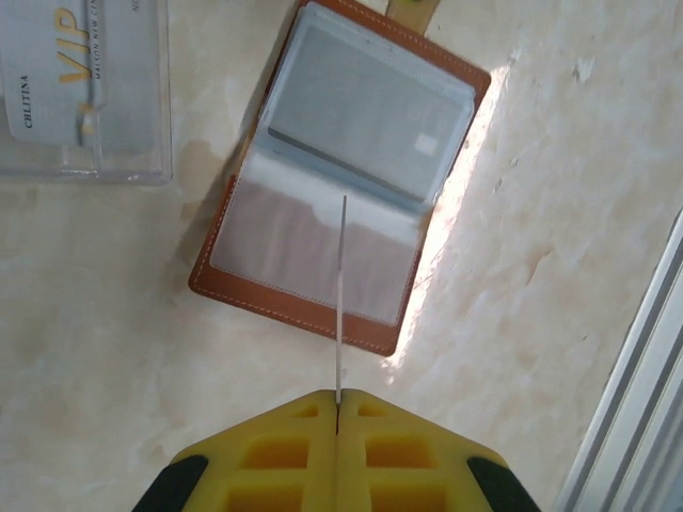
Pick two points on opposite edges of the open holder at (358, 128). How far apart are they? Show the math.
Real span: about 15.6 cm
Edges: (288, 323), (395, 22)
Span in the image = sqrt((395 - 288)^2 + (323 - 22)^2) = 319 px
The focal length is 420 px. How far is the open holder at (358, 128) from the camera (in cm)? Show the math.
Depth = focal length * real span / span in the image = 420 * 15.6 / 319 = 20.5 cm
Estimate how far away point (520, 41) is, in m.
0.223
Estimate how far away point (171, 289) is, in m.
0.211
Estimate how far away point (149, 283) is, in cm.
20.9
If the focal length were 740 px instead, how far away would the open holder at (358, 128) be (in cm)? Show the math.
Depth = focal length * real span / span in the image = 740 * 15.6 / 319 = 36.2 cm
